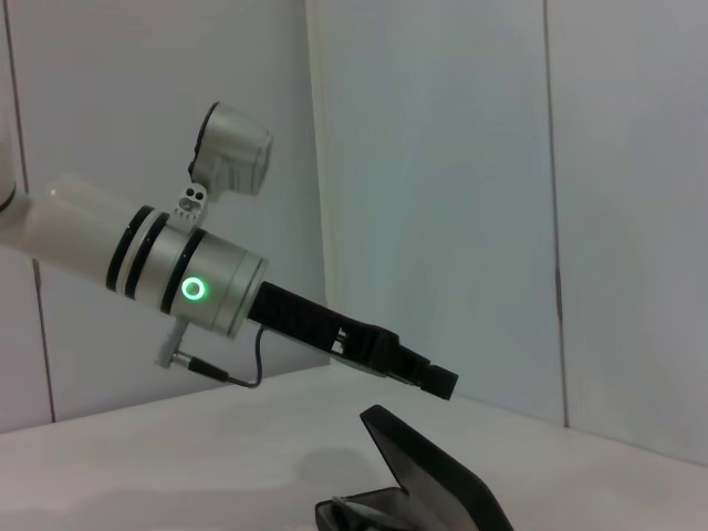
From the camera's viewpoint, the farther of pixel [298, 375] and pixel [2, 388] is pixel [298, 375].
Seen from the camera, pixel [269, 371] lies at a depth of 0.931 metres.
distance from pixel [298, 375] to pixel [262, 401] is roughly 0.122 metres
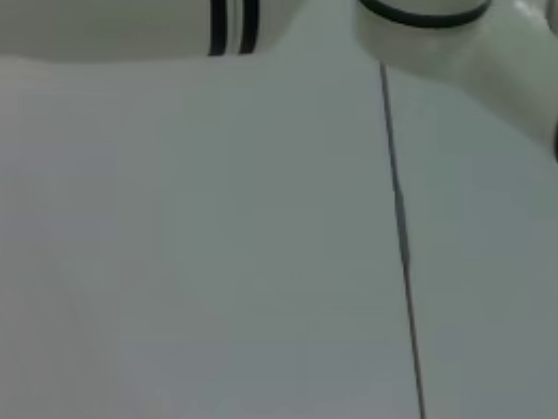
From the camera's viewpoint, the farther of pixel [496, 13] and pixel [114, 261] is pixel [114, 261].
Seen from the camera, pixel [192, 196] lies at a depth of 0.803 metres.
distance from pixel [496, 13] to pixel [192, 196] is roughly 0.325 metres
